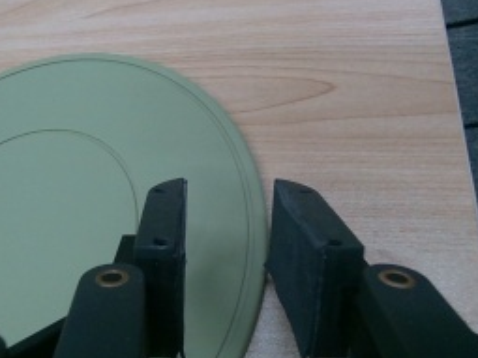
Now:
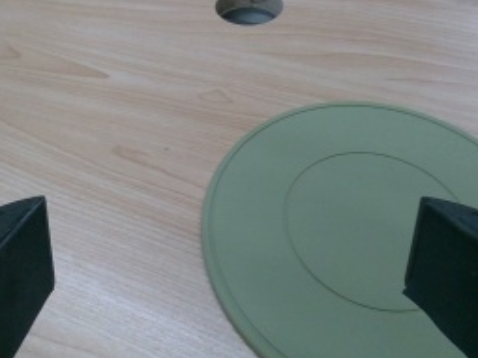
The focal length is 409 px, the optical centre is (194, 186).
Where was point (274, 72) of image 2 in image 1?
out of view
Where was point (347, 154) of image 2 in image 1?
[6, 142]
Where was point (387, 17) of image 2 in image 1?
out of view
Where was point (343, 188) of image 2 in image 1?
out of view
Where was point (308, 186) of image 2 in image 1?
out of view
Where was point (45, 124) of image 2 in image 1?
out of view
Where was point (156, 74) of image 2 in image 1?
out of view
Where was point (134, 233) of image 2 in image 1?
out of view
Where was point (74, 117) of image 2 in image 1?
out of view
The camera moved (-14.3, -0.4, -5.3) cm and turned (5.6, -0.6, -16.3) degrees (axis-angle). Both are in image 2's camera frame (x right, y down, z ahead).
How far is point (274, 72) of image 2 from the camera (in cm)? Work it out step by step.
Match in image 1: out of view, so can't triangulate
Depth ~ 25.6 cm
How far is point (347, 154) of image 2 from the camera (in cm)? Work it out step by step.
Match in image 1: (6, 142)
Lens distortion: small
With the camera's turn undone = (6, 142) rotated by (-5.6, 0.6, 16.3) degrees = (27, 132)
Shift in x = 27 - 347 = -320 px
Pixels from centre = 27 - 194 = -167 px
Depth = (focal length * move right - pixels from centre * move ahead) / shift = (409 * (-14.3) - (-167) * (-5.3)) / (-320) = (-5848.7 - 885.1) / (-320) = -6733.8 / (-320) = 21.0 cm
